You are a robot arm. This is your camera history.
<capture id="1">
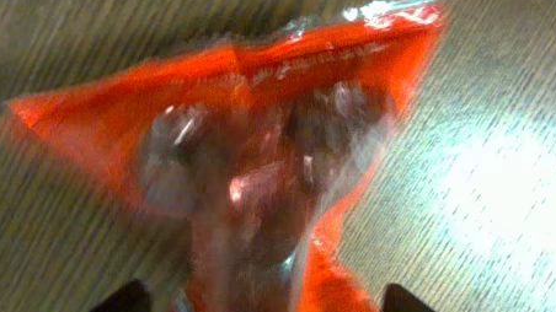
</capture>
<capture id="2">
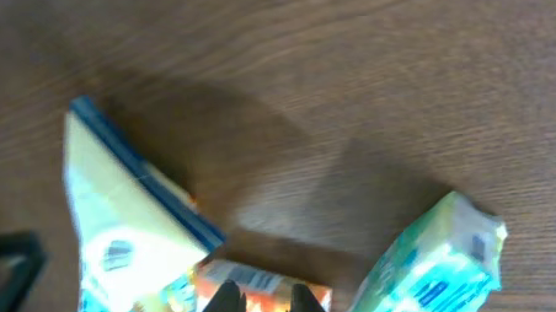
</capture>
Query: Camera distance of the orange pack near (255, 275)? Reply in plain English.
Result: I'd say 0.219m.
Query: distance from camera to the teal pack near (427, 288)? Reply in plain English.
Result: Estimated at 0.137m.
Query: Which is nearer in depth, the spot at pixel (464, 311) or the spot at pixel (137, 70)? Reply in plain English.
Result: Pretty sure it's the spot at pixel (464, 311).
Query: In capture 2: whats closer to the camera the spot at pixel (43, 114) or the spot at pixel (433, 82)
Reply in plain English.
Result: The closer one is the spot at pixel (433, 82).
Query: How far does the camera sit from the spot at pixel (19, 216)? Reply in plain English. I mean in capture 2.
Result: Somewhere near 0.338m.
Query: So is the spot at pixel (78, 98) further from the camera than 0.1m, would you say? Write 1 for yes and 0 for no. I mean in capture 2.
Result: 1
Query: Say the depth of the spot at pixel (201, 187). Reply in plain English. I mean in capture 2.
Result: About 0.237m from the camera.
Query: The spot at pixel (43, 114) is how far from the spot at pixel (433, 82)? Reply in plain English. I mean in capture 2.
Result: 0.267m
